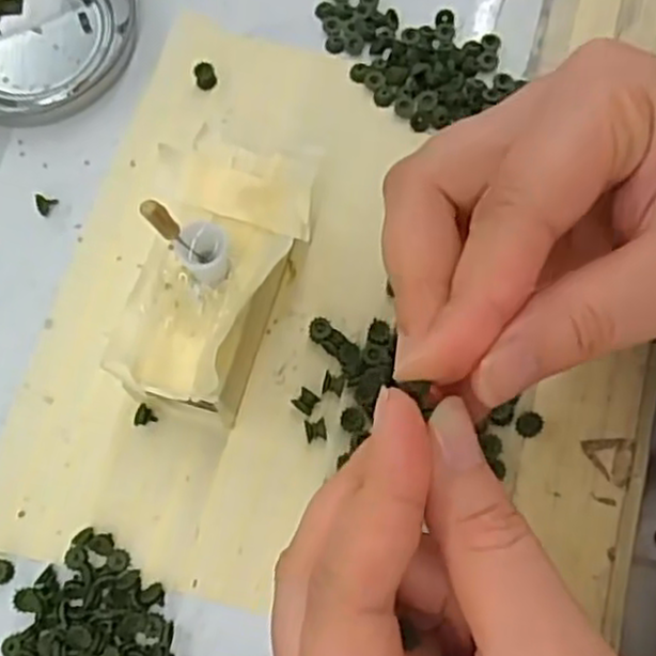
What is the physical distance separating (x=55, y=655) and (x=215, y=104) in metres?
0.192

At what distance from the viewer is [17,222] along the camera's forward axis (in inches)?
10.93

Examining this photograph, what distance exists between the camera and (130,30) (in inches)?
11.76

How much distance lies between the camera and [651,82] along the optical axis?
0.180m

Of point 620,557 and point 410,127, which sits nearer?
point 620,557

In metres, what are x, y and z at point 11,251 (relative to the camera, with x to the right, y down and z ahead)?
(-0.109, -0.026, 0.275)

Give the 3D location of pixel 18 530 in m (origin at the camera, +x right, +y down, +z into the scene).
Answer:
(-0.097, 0.064, 0.244)

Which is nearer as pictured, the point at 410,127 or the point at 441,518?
the point at 441,518

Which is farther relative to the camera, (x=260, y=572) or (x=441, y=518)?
(x=260, y=572)

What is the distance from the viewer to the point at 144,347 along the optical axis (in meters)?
0.227

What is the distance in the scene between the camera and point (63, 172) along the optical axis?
28.3 centimetres

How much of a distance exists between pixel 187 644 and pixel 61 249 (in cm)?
13.8

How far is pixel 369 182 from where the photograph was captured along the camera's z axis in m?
0.283

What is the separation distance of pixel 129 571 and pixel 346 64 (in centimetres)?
19.0

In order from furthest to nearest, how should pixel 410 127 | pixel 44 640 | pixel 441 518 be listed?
pixel 410 127, pixel 44 640, pixel 441 518

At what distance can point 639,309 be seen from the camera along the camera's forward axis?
173 mm

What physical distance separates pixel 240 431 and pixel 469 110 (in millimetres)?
137

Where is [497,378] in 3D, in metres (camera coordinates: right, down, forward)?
(0.036, 0.011, 0.168)

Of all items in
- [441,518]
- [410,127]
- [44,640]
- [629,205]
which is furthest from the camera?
[410,127]

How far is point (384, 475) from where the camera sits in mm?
153

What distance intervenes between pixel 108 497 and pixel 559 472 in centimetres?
14.1

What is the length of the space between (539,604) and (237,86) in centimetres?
21.1

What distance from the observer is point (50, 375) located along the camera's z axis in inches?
10.22
